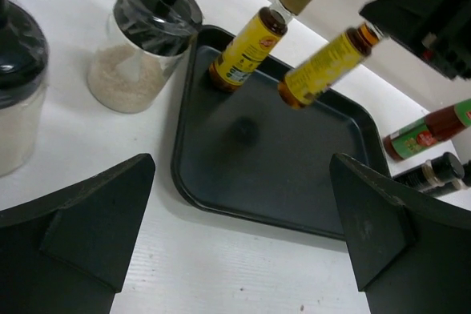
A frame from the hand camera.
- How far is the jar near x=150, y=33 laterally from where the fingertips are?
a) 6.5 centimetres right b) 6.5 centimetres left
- b) 6.5 centimetres left
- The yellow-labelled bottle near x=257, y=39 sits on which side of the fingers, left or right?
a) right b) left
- a) right
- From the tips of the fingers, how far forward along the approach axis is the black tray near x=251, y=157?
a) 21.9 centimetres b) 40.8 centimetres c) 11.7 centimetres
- c) 11.7 centimetres
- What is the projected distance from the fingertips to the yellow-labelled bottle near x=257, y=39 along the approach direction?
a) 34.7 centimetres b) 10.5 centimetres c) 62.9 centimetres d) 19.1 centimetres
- d) 19.1 centimetres
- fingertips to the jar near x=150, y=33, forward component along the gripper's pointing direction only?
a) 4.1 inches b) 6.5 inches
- a) 4.1 inches
